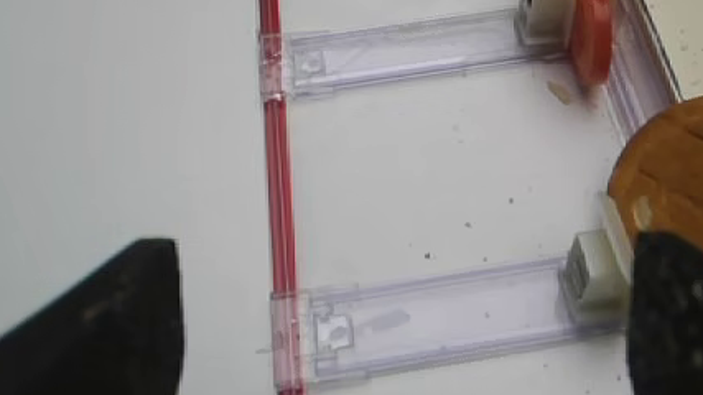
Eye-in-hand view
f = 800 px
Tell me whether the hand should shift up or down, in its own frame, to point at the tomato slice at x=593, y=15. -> Down.
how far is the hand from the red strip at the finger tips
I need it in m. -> 0.278 meters.
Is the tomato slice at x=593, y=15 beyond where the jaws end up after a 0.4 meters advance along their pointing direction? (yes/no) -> No.
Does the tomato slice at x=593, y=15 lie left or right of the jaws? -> Right.
